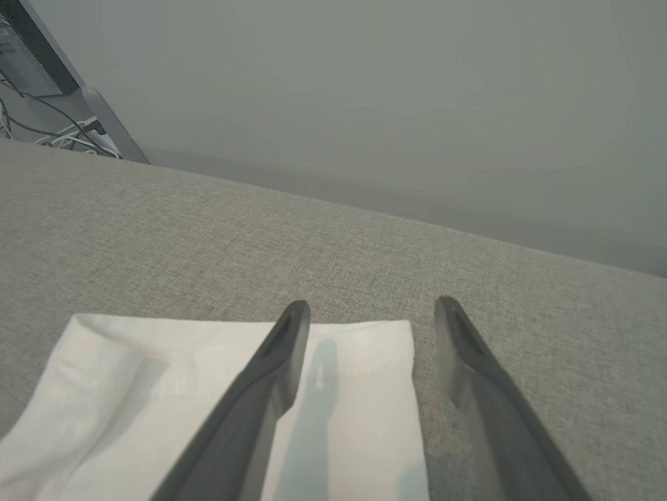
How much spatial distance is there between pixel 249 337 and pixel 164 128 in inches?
21.57

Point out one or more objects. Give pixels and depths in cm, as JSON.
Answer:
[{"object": "smooth white sleeve cuff", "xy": [133, 390], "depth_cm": 14.7}]

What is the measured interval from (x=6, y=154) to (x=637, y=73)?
528mm

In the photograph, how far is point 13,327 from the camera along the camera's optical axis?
174 mm

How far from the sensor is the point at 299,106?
1.420ft

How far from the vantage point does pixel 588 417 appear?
4.62 inches

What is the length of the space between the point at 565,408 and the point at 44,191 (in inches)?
13.42

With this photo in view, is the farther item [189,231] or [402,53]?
[402,53]

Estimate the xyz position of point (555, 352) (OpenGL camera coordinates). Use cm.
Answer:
(9.2, -4.2, -13.4)

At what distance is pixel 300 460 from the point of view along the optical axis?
12.1 centimetres

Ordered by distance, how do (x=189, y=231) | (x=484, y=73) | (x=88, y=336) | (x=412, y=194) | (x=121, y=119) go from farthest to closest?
1. (x=121, y=119)
2. (x=412, y=194)
3. (x=484, y=73)
4. (x=189, y=231)
5. (x=88, y=336)

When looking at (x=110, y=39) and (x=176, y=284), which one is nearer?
(x=176, y=284)

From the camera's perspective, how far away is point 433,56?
30.8cm

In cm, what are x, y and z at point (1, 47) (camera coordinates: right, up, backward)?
(-78.4, 47.8, -83.5)

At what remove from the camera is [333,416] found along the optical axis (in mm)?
129

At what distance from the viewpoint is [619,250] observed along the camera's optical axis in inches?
13.96

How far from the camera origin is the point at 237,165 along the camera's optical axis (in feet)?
1.888

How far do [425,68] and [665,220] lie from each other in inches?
11.15
